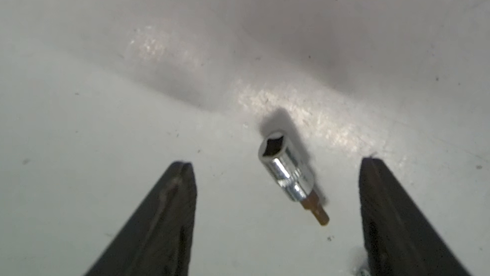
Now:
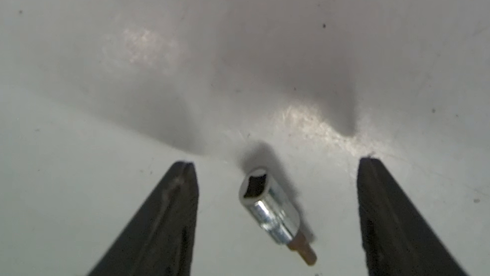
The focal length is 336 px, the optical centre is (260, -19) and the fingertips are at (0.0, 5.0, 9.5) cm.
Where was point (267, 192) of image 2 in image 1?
[284, 151]
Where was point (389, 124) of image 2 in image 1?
[396, 91]
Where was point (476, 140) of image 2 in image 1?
[478, 108]
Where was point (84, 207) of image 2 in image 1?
[115, 170]
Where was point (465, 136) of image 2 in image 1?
[467, 103]
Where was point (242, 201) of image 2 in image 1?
[261, 159]
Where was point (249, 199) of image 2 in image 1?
[267, 157]
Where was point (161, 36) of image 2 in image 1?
[189, 7]
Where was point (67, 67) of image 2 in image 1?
[105, 35]
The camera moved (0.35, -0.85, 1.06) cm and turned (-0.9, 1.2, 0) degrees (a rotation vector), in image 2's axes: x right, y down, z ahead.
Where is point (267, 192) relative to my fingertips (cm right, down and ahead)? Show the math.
Match in image 1: (284, 151)
Lens distortion: small
Without the rotation = (284, 151) rotated by (0.9, -1.2, 0) degrees = (277, 144)
Disparity in y = 144 - 192 = -48 px
Pixels from centre = 144 - (-19) = 163 px
Depth = (focal length × move down - pixels from centre × move ahead) / disparity = (336 × (-0.85) - 163 × 1.06) / (-48) = (-285.6 - 172.78) / (-48) = -458.38 / (-48) = 9.5 cm
Right of the camera ≈ 0.2 cm
Down from the camera ≈ 5.6 cm
From the fingertips = (right, down, depth) - fingertips = (0.2, 5.6, 9.5) - (0.0, 5.0, 9.5) = (0.2, 0.6, 0.0) cm
If I closed now, would that point be between the fingertips? yes
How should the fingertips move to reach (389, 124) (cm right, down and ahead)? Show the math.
Match in image 1: (396, 91)
Lens distortion: small
Without the rotation = (396, 91) rotated by (0.9, -1.2, 0) degrees = (387, 84)
Disparity in y = 84 - 124 = -40 px
Pixels from centre = 84 - (-19) = 103 px
Depth = (focal length × move down - pixels from centre × move ahead) / disparity = (336 × (-0.85) - 103 × 1.06) / (-40) = (-285.6 - 109.18) / (-40) = -394.78 / (-40) = 9.9 cm
Right of the camera ≈ 3.8 cm
Down from the camera ≈ 3.9 cm
From the fingertips = (right, down, depth) - fingertips = (3.8, 3.9, 9.9) - (0.0, 5.0, 9.5) = (3.8, -1.1, 0.4) cm
If I closed now, would that point be between the fingertips? maybe
